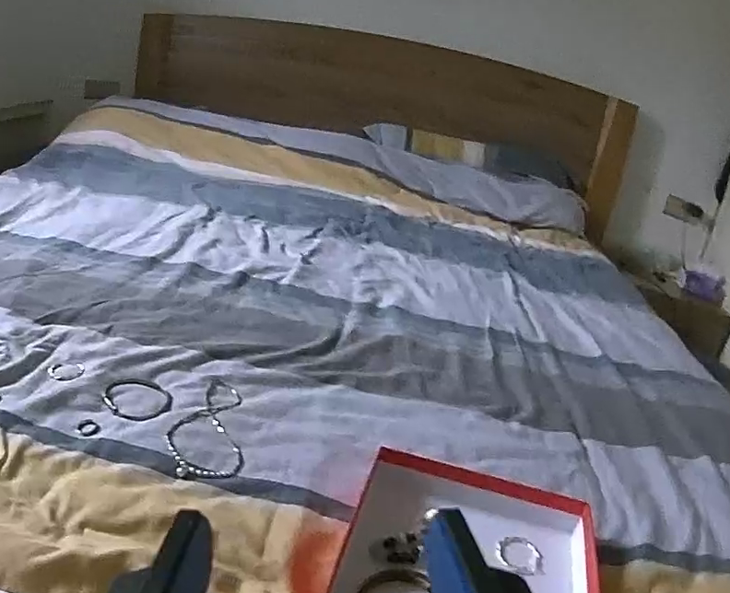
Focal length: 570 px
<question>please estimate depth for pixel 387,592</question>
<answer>384 millimeters</answer>
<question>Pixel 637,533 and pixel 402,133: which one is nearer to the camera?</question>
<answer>Pixel 637,533</answer>
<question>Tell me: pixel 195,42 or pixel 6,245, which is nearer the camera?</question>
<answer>Pixel 6,245</answer>
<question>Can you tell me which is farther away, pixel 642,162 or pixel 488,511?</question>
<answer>Pixel 642,162</answer>
